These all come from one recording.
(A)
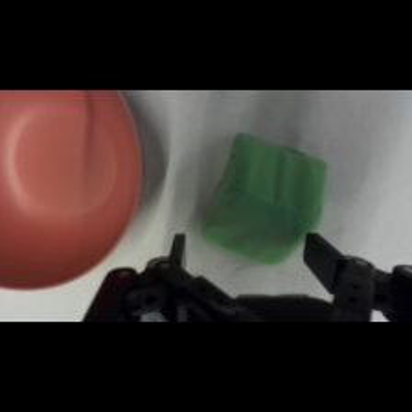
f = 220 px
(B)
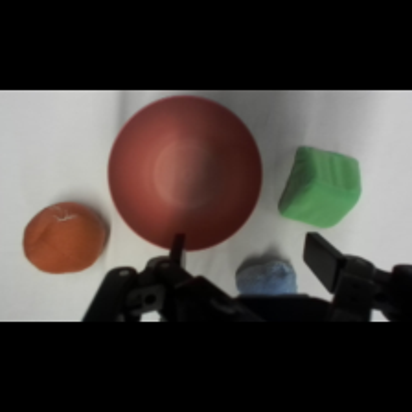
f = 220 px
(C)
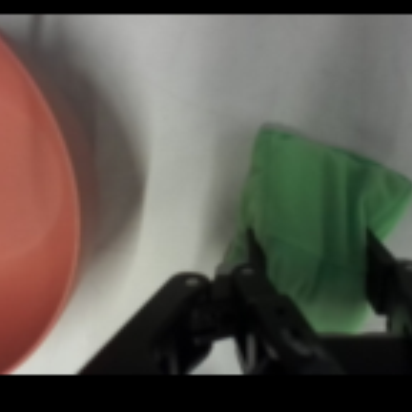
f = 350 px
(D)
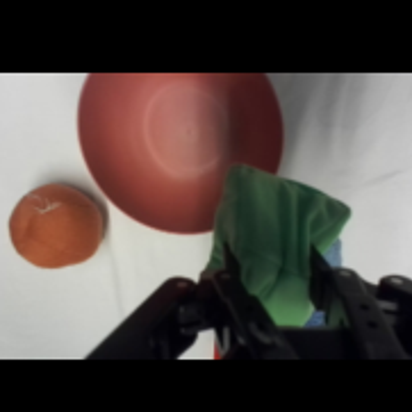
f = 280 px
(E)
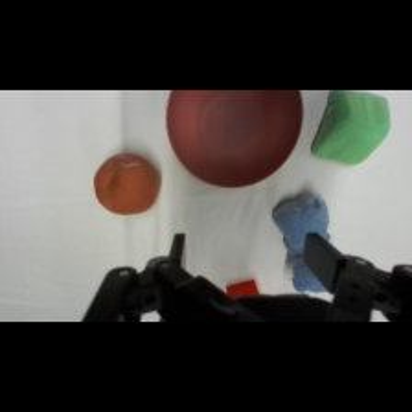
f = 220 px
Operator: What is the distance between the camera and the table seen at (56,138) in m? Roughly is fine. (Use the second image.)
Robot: 0.30 metres.
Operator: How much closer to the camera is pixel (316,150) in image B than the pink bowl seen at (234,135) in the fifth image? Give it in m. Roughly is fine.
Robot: 0.05 metres.
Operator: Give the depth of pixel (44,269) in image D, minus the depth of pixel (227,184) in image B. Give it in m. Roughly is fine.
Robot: 0.08 metres.
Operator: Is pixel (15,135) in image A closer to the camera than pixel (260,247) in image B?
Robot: Yep.
